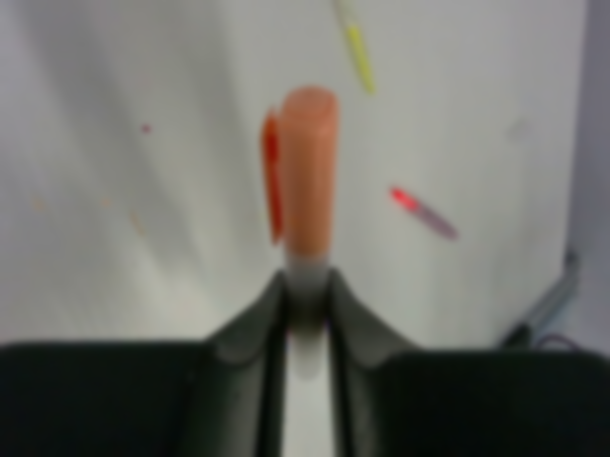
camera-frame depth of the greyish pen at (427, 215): 32.6 centimeters
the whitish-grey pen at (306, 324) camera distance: 11.8 centimeters
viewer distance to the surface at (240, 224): 21.6 centimeters
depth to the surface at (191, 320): 20.8 centimeters
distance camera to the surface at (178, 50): 17.7 centimeters
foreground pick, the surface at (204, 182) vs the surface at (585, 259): the surface at (204, 182)
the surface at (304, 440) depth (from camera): 28.7 centimeters
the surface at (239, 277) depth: 22.3 centimeters
